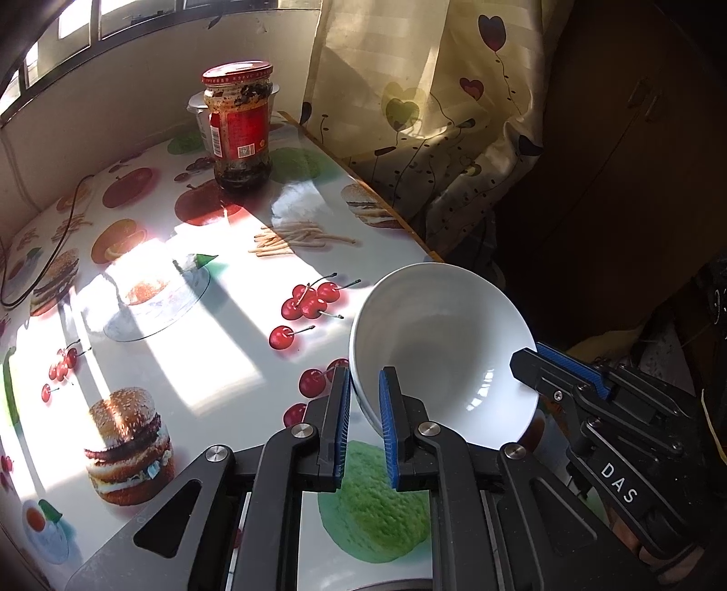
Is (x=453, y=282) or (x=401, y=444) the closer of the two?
(x=401, y=444)

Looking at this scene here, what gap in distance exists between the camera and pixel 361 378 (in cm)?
13.4

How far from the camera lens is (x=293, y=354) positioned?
0.19 metres

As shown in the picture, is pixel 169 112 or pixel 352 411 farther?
pixel 169 112

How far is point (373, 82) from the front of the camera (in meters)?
0.30

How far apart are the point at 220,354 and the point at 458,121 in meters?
0.46

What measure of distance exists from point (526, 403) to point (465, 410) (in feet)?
0.13

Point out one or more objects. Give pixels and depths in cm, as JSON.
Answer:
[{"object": "fruit-print table", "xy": [181, 355], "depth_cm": 17.0}, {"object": "white bowl", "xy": [448, 345], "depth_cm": 16.8}, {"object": "heart-print curtain", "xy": [432, 113], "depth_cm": 34.5}]

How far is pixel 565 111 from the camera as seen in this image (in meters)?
0.47

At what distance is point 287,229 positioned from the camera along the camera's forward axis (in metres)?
0.25

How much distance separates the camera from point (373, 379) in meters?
0.14

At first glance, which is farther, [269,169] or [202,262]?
[269,169]

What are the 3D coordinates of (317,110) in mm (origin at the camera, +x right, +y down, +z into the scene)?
(-69, -305, 357)

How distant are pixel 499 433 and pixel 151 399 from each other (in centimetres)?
22.7

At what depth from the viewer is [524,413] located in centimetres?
13.1

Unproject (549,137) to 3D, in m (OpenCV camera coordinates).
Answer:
(0.526, -0.470, 0.544)

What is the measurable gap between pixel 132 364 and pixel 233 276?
0.11m

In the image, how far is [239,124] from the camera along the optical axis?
0.644 ft
